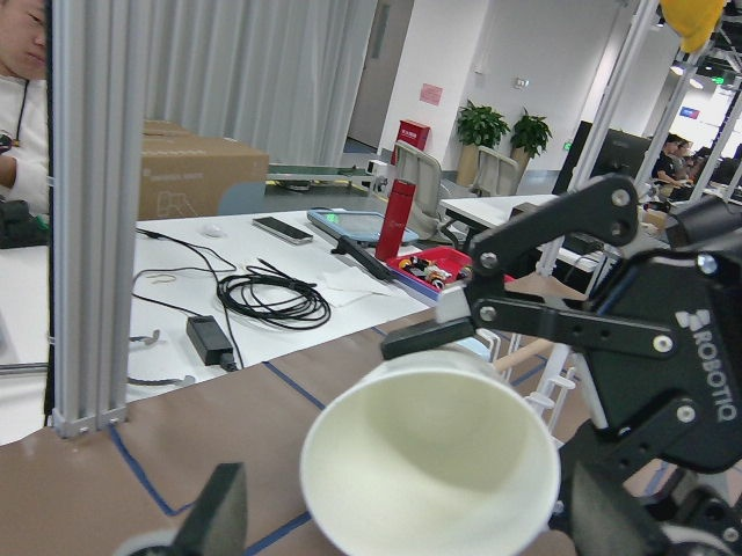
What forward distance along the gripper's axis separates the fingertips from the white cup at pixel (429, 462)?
The remaining forward travel before the fingers are even with the white cup at pixel (429, 462) is 5.8 cm.
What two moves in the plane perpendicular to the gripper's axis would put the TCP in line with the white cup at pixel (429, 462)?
In the gripper's frame, pointing the fingers straight at the white cup at pixel (429, 462) calls for a shift of 1.0 cm right and 2.4 cm down.
